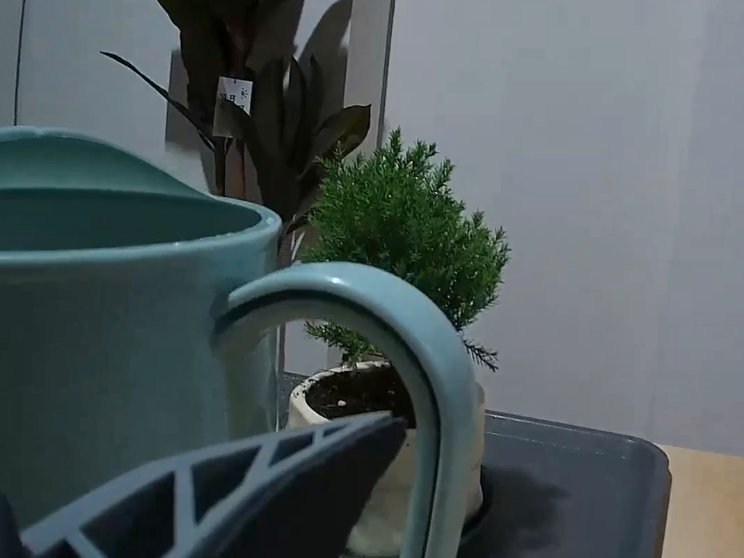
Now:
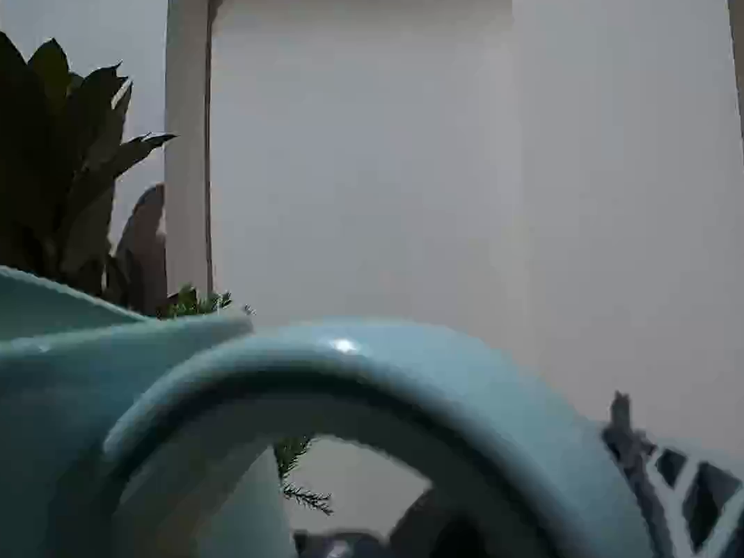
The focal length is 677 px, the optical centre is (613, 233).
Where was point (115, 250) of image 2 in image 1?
[300, 54]
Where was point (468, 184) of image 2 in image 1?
[644, 45]
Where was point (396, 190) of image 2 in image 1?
[572, 38]
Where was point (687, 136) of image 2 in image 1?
out of view
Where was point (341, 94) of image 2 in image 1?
out of view
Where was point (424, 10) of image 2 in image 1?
out of view
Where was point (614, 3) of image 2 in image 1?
out of view
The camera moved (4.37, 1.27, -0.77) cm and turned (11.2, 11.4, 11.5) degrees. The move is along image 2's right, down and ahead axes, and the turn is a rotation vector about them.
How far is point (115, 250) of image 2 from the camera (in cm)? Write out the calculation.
Match in image 1: (300, 54)
Lens distortion: too large to triangulate
Estimated depth ~ 139.0 cm
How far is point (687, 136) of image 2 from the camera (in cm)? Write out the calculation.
Match in image 1: out of view, so can't triangulate
Estimated depth ~ 153.8 cm
